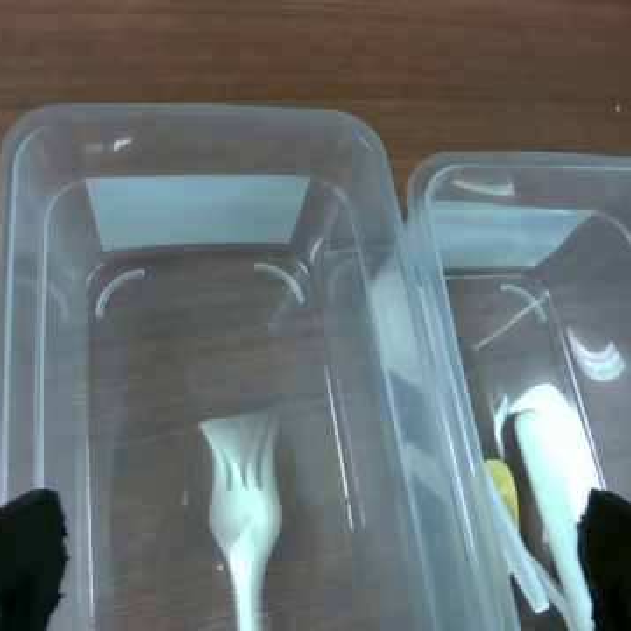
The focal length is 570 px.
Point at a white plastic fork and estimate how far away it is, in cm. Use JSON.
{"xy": [244, 517], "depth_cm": 24.9}
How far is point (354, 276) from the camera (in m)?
0.272
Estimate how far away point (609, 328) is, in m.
0.295
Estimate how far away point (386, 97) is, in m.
0.346
